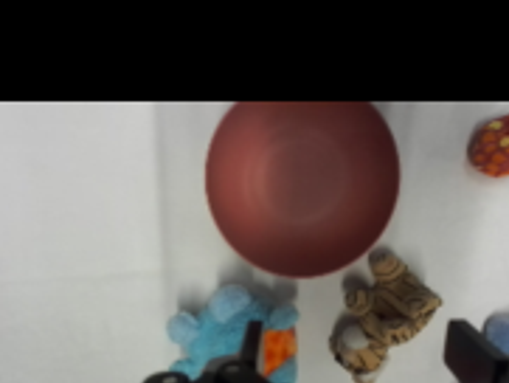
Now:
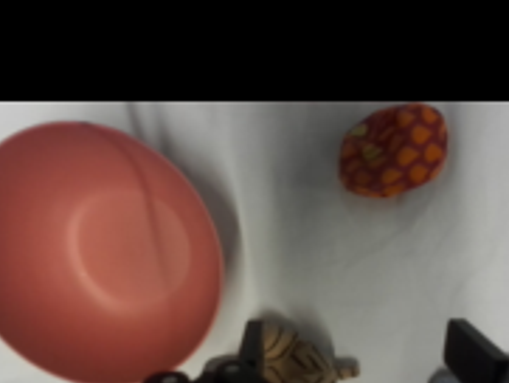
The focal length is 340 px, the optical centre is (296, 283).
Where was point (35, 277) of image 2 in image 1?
[232, 187]
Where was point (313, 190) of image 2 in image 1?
[445, 162]
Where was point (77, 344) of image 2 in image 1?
[254, 243]
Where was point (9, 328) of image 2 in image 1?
[220, 219]
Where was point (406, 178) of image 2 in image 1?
out of view
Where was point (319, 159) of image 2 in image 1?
[455, 140]
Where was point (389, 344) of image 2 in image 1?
[466, 286]
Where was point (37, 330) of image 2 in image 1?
[233, 226]
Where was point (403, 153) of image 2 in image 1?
out of view
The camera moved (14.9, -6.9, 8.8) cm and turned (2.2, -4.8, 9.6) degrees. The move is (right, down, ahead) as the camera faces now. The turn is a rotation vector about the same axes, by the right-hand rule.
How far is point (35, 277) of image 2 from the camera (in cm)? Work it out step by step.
Match in image 1: (232, 187)
Lens distortion: small
Without the rotation = (232, 187) rotated by (-2.2, 4.8, -9.6) degrees = (248, 211)
Disparity in x = 248 - 35 = 213 px
Pixels from centre = 248 - 296 = -48 px
Depth = (focal length * move right - pixels from centre * move ahead) / disparity = (340 * 14.9 - (-48) * 8.8) / 213 = (5066 - (-422.4)) / 213 = 5488.4 / 213 = 25.8 cm
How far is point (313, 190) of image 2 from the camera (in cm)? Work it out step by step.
Match in image 1: (445, 162)
Lens distortion: small
Without the rotation = (445, 162) rotated by (-2.2, 4.8, -9.6) degrees = (456, 146)
Disparity in x = 456 - 313 = 143 px
Pixels from centre = 456 - 296 = 160 px
Depth = (focal length * move right - pixels from centre * move ahead) / disparity = (340 * 14.9 - 160 * 8.8) / 143 = (5066 - 1408) / 143 = 3658 / 143 = 25.6 cm
